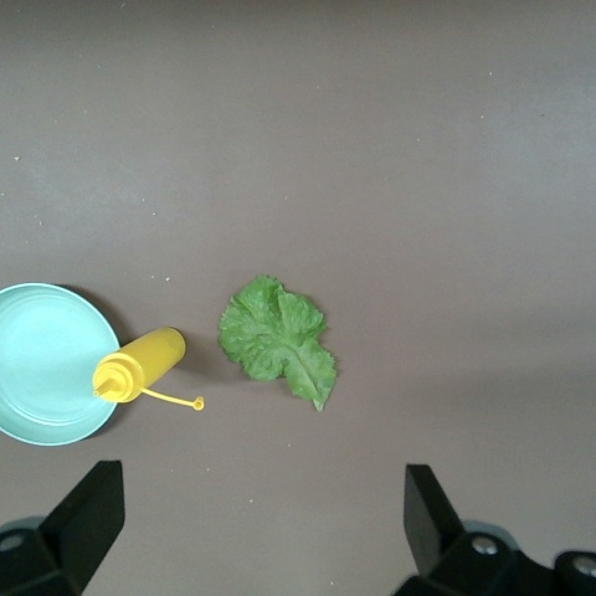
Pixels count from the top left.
the leaf distance from viewpoint	556 mm
the yellow squeeze bottle left/right from fingers	Left: 143 mm
the yellow squeeze bottle depth estimate	428 mm
